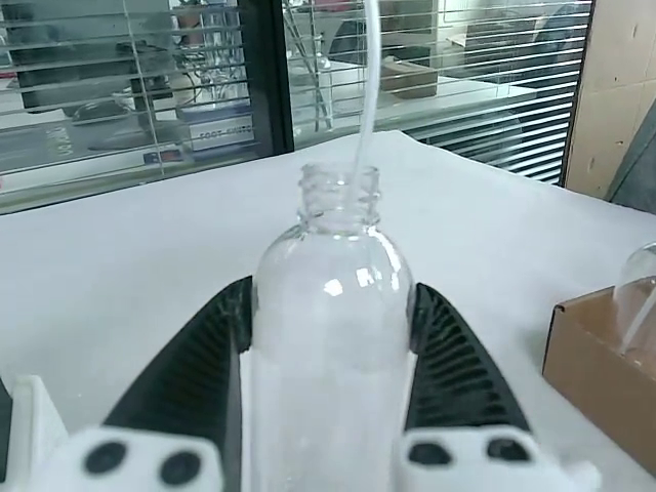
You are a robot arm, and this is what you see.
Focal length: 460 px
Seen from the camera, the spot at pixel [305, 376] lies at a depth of 12 cm.
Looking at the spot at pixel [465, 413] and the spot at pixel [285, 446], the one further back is the spot at pixel [285, 446].
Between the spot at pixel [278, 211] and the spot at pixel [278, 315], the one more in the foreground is the spot at pixel [278, 315].
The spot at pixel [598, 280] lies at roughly 38 cm from the camera.
